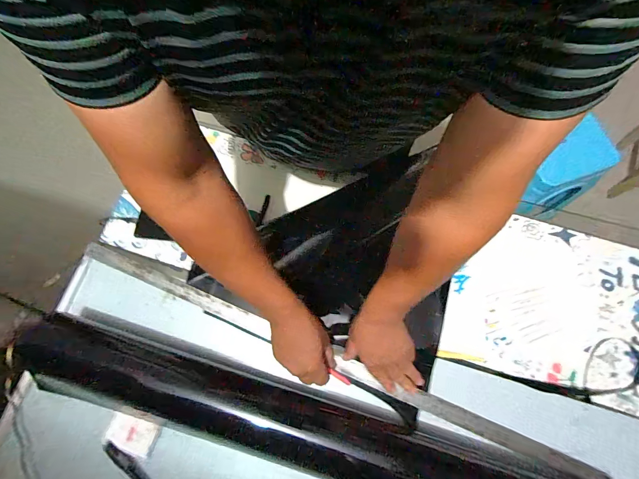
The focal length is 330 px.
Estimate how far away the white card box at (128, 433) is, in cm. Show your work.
Endpoints: (108, 425), (154, 445)
Real span ~ 8.6 cm
Span in pixels = sqrt((154 - 108)**2 + (445 - 425)**2) = 50 px
Depth = focal length * real span / span in pixels = 330 * 8.6 / 50 = 56.8 cm
